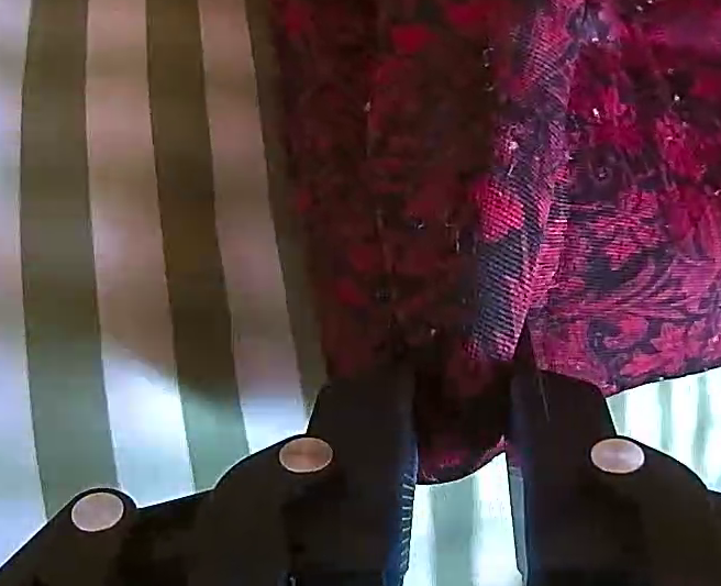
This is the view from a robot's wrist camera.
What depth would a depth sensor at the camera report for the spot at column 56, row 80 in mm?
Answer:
136 millimeters
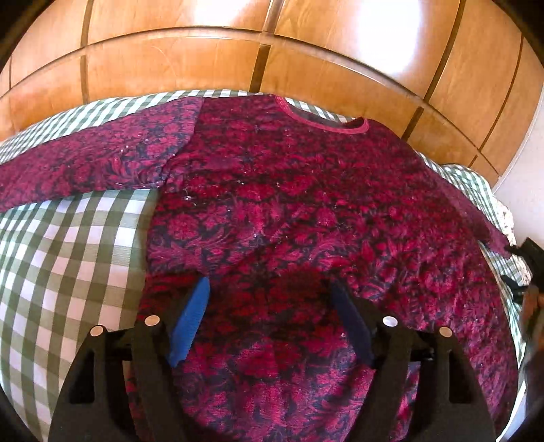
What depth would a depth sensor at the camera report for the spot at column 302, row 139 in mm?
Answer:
211 millimeters
